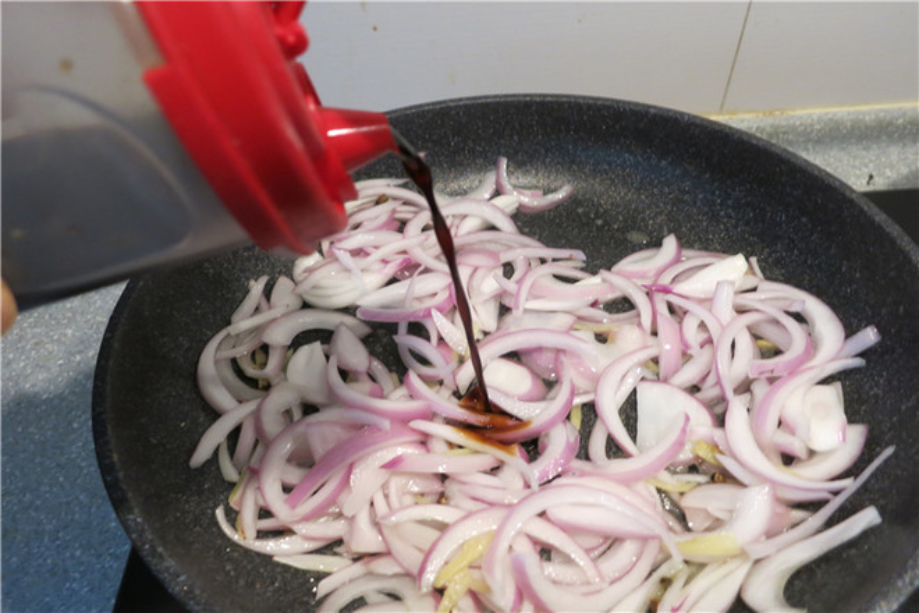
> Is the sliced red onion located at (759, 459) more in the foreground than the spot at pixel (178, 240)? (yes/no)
No.
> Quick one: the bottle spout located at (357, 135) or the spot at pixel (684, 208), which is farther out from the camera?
The more distant is the spot at pixel (684, 208).
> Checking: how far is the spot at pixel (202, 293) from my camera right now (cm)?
I'd estimate 44.3 cm.
